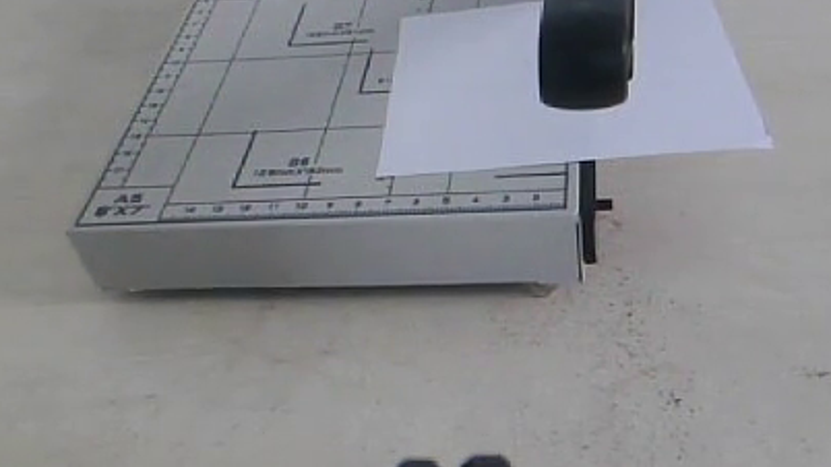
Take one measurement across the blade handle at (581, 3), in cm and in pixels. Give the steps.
Actual size ≈ 1.8 cm
Opposite edges: (541, 3), (632, 5)
Size in the image = √((632 − 541)² + (5 − 3)²) = 91 px
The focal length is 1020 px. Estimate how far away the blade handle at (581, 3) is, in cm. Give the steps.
Depth = focal length × actual size ÷ size in the image = 1020 × 1.8 ÷ 91 = 20.2 cm
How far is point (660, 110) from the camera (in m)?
0.35
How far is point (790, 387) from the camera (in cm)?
31.2
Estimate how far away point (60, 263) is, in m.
0.40
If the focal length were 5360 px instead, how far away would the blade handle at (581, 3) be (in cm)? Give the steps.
Depth = focal length × actual size ÷ size in the image = 5360 × 1.8 ÷ 91 = 106.0 cm
